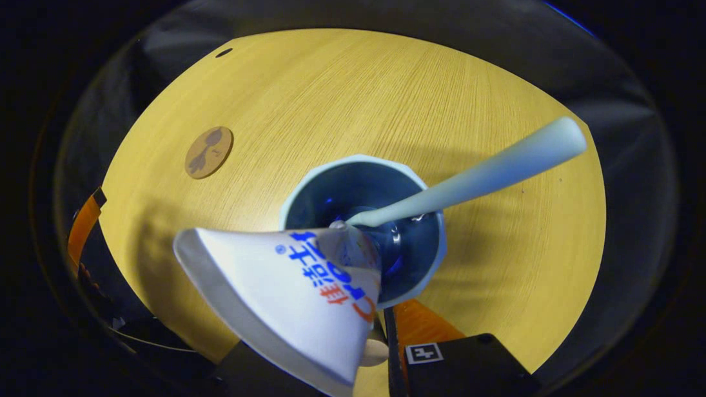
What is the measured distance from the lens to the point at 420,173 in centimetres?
18.6

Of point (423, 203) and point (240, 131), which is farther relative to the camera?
point (240, 131)

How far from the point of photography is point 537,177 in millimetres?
177

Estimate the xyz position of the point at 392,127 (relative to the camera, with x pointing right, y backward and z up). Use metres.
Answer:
(0.041, -0.204, 0.084)

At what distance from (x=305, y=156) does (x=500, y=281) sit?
0.784 ft

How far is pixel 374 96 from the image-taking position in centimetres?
22.0

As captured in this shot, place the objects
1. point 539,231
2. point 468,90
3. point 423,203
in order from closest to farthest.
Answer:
point 423,203, point 539,231, point 468,90

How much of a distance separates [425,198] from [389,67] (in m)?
0.269

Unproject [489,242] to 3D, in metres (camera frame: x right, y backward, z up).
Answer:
(0.127, -0.161, -0.046)

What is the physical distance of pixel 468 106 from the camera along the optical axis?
0.212 meters

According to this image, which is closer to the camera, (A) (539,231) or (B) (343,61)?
(A) (539,231)

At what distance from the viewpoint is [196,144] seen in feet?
0.714

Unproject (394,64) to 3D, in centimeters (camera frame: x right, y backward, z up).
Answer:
(5.6, -24.3, 22.7)

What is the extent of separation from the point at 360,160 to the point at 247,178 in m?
0.155

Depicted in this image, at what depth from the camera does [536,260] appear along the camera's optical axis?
0.148 meters

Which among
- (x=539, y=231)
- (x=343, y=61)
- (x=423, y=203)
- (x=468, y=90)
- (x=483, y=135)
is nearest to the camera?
(x=423, y=203)

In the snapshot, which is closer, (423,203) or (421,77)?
(423,203)

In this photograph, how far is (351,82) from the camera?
0.757 ft

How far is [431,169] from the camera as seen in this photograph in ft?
0.613

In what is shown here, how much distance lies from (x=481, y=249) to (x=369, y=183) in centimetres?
13.4

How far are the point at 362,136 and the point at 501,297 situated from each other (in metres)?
0.233

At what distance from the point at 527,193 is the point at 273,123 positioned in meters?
0.304

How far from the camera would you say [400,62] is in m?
0.244
